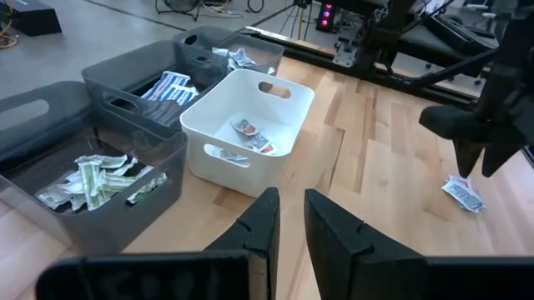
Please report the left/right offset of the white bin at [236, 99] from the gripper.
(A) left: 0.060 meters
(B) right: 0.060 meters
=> A
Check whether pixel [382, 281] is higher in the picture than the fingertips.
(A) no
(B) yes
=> A
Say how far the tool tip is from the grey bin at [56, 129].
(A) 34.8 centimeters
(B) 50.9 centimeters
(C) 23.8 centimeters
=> A
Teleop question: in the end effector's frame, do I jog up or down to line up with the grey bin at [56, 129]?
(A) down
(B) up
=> A
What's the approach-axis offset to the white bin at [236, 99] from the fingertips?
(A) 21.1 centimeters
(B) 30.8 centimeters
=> B
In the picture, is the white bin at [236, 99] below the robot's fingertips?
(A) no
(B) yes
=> A
